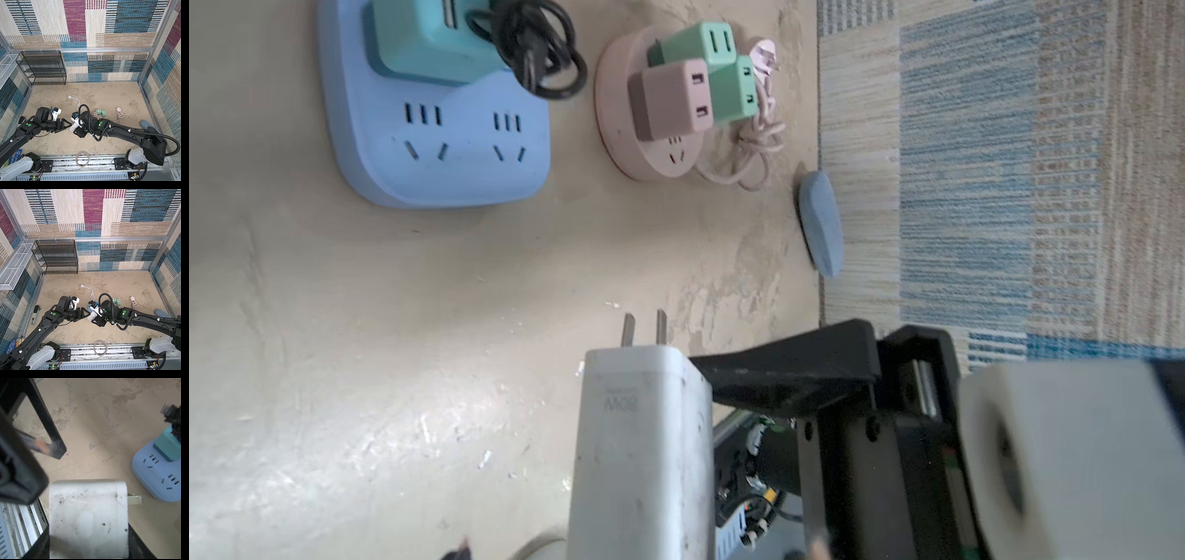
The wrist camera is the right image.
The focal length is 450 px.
<question>In the wrist camera image, what side-to-side and up-down translation aligns the tool tip with the round pink power strip near (623,149)? A rough figure will do.</question>
<answer>left 1 cm / up 1 cm</answer>
<question>From the wrist camera view, is the teal plug adapter near (422,27) on the gripper's left side?
1: No 2: Yes</question>
<answer>2: Yes</answer>
<question>Work out how far left or right the light blue square power strip near (430,149) is from the claw.
1: left 9 cm 2: right 9 cm</question>
<answer>1: left 9 cm</answer>
<question>How far are the tips of the gripper jaws from the pink plug adapter near (667,99)?
1: 12 cm 2: 59 cm 3: 27 cm</question>
<answer>3: 27 cm</answer>
<question>How far must you still advance to be level with the round pink power strip near (623,149)?
1: 49 cm 2: 13 cm 3: 25 cm 4: 95 cm</question>
<answer>3: 25 cm</answer>
